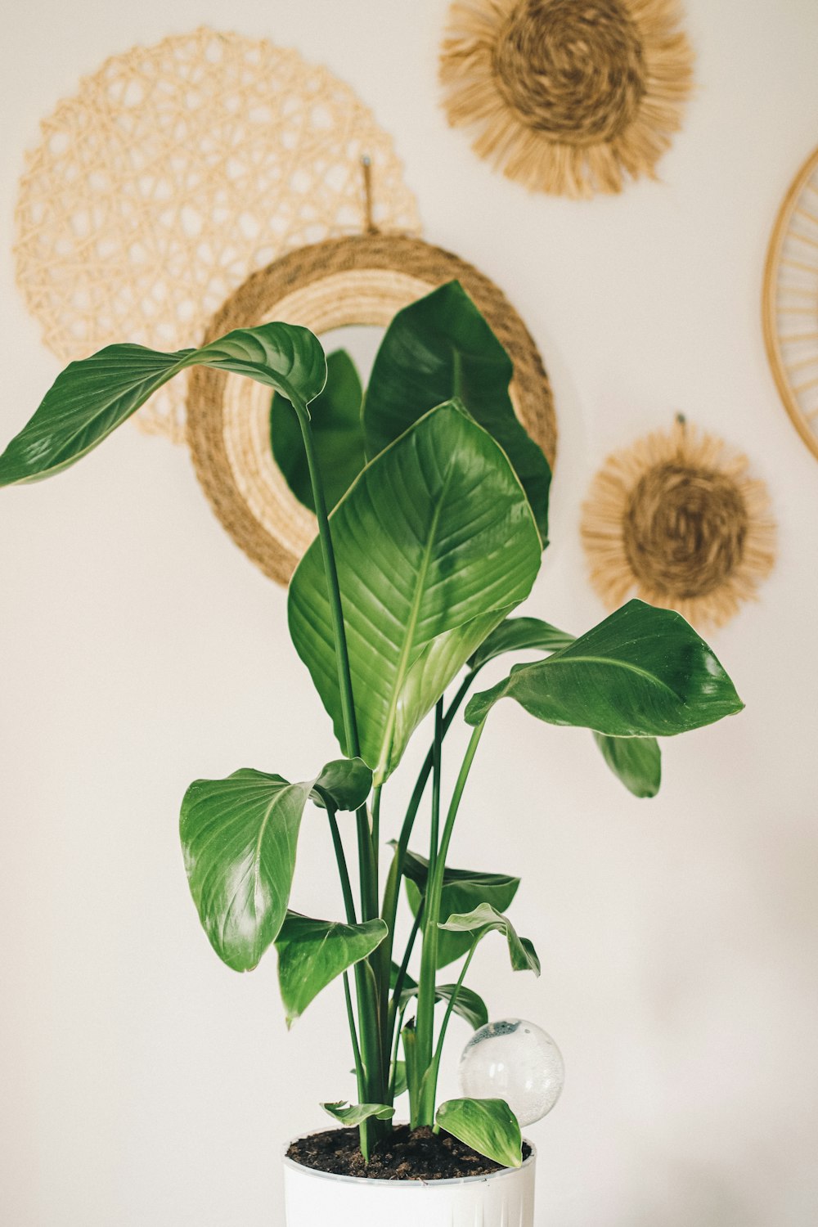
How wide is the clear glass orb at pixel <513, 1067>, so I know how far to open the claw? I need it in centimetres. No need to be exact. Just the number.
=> 8
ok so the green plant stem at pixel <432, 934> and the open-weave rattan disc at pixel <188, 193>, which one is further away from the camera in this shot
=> open-weave rattan disc
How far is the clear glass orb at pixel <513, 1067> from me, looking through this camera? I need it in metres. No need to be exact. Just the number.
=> 1.33
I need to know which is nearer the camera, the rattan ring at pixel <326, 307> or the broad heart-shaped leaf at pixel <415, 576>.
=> broad heart-shaped leaf
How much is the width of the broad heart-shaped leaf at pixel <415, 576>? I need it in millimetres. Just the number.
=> 149
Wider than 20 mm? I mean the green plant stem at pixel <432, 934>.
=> no
